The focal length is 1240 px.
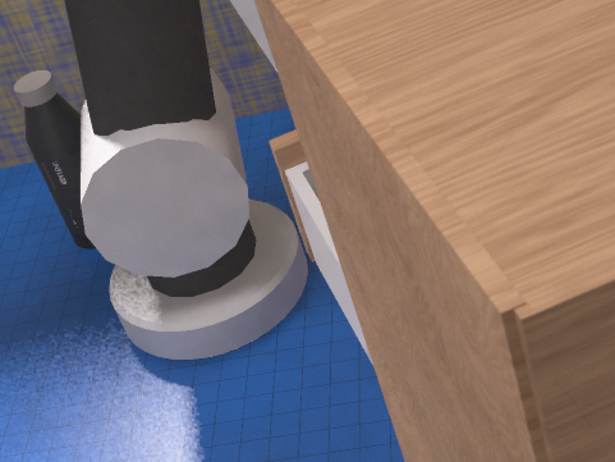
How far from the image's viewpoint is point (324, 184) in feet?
1.52

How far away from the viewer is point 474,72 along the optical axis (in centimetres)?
33.7

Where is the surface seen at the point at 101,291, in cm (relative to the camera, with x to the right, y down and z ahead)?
(-15.8, 4.6, 95.0)

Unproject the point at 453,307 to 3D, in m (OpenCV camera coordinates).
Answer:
(0.036, 0.019, 0.312)

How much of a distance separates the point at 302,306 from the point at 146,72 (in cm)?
21.6

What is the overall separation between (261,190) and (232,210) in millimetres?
200

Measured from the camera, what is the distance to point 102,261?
97.9cm

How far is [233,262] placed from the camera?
856 mm

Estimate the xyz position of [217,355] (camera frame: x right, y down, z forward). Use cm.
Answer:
(-6.1, 8.5, 85.5)

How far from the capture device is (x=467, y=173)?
30.3cm

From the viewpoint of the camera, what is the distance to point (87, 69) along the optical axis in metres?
0.76

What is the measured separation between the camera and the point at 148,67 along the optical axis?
0.75 meters

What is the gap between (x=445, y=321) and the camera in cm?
33.1

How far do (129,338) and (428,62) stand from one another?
0.58 m

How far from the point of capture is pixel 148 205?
0.79m
